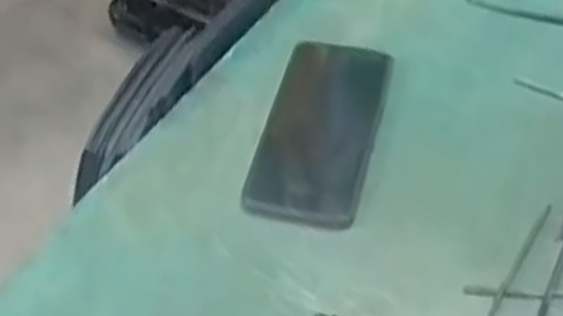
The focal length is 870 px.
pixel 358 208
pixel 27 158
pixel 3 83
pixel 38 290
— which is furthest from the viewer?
pixel 3 83

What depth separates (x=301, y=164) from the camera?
599 mm

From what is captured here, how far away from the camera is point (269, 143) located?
2.011 ft

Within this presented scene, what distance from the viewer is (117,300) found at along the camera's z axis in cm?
52.5

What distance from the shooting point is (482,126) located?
61.9cm

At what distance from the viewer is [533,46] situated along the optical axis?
0.67m

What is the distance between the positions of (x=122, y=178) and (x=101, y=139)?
5.4cm

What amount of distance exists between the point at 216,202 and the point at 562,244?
224 mm

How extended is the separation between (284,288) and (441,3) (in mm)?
299

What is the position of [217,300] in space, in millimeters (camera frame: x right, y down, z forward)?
(-39, 86, 528)

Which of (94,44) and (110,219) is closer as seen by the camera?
(110,219)

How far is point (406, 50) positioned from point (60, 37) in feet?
3.46

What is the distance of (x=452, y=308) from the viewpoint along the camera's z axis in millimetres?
522

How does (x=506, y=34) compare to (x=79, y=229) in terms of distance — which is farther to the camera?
(x=506, y=34)

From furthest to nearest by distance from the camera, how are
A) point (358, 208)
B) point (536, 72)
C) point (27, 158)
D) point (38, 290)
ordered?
point (27, 158), point (536, 72), point (358, 208), point (38, 290)

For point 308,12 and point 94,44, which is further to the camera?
point 94,44

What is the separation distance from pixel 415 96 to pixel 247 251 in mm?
178

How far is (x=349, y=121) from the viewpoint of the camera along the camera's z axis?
24.47 inches

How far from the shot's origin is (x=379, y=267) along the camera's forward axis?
21.46 inches

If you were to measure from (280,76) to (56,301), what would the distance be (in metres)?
0.24

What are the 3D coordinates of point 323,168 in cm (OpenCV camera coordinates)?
(2.9, 0.7, 59.7)

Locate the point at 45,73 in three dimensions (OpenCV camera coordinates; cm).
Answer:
(-42.7, -15.2, 156.8)

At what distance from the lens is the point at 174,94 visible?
0.65 metres
